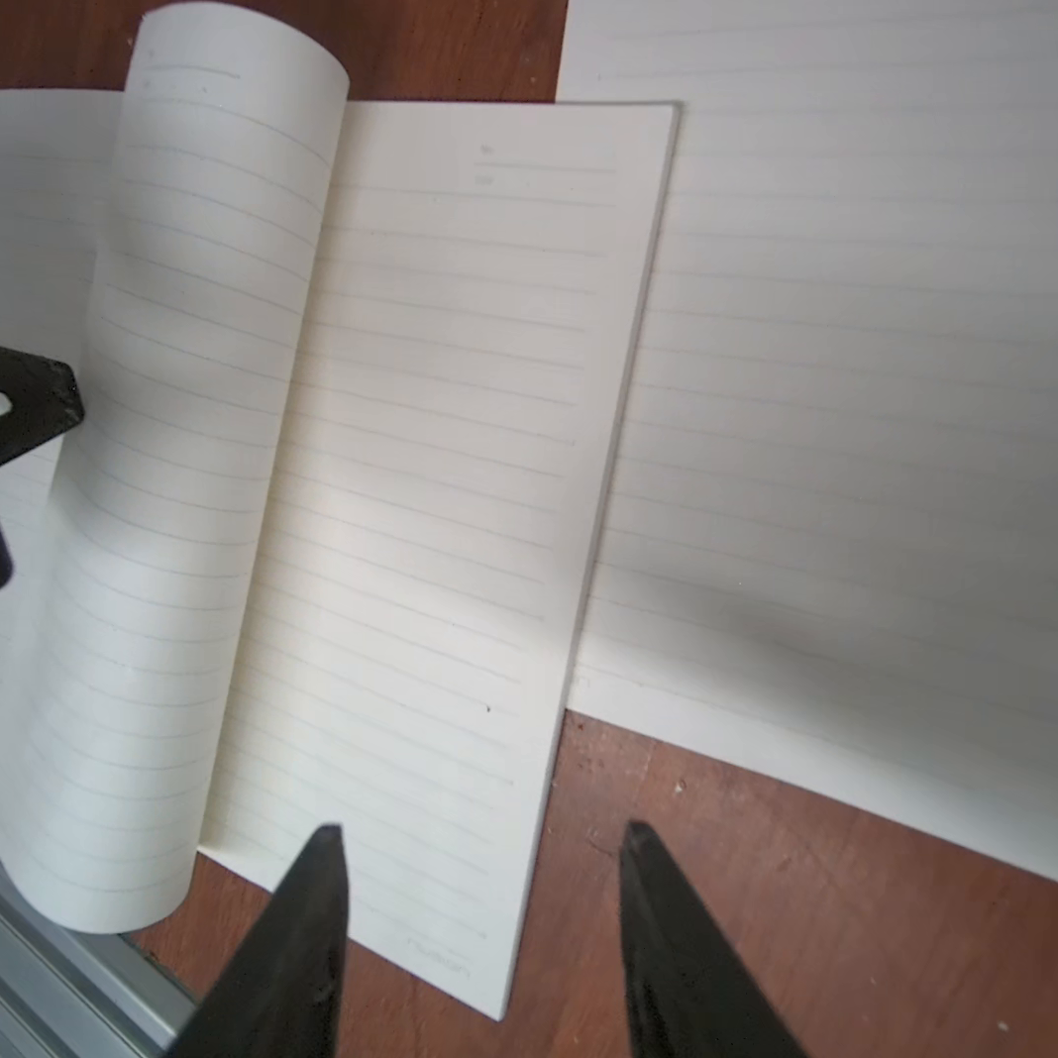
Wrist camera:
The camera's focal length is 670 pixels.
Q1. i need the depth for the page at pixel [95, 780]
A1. 16.5 cm from the camera.

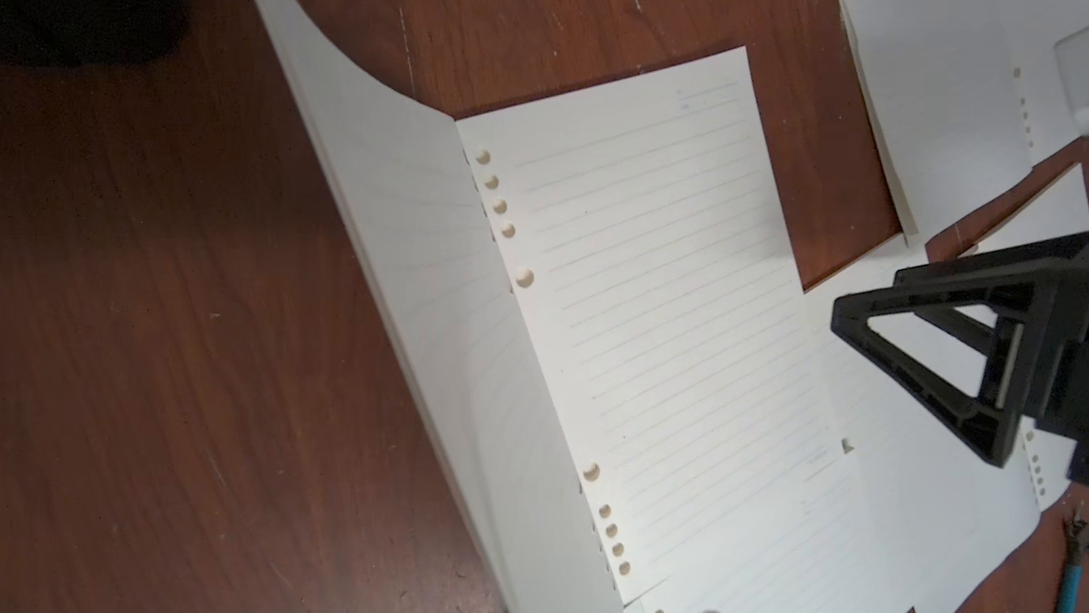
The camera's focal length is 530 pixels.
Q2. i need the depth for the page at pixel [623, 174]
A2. 24.2 cm from the camera.

